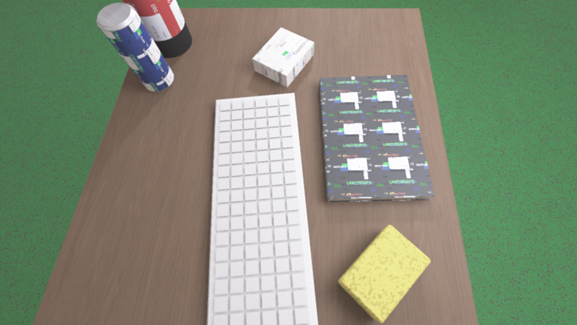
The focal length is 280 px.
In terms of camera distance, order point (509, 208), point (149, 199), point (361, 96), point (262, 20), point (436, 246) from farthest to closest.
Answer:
1. point (509, 208)
2. point (262, 20)
3. point (361, 96)
4. point (149, 199)
5. point (436, 246)

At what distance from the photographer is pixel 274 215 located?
37.5cm

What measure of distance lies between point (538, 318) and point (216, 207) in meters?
1.297

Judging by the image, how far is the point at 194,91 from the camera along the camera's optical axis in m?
0.487

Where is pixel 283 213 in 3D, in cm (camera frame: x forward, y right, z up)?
(37.5, -0.7, -6.8)

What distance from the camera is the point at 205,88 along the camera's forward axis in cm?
48.9

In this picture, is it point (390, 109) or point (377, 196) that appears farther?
point (390, 109)

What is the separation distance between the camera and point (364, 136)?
0.418 meters

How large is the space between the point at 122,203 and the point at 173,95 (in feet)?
0.642

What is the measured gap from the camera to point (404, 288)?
0.316 meters

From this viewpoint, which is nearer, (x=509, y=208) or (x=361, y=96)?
(x=361, y=96)

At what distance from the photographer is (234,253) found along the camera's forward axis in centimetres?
35.7

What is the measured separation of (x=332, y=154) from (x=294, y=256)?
0.499 feet

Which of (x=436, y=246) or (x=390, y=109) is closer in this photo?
(x=436, y=246)

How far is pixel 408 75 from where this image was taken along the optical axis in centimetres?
48.1

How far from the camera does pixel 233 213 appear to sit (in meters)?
0.378

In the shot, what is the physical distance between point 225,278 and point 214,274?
0.015 meters

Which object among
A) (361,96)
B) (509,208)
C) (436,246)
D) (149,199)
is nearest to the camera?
(436,246)

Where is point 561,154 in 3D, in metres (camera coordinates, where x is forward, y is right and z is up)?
(1.278, 1.241, 0.037)

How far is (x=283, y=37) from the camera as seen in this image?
48.9 centimetres

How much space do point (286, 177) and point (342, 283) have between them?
153 millimetres

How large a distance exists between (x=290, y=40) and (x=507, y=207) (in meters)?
1.231

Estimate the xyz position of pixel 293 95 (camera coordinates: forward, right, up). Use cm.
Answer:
(45.7, 0.8, 10.9)
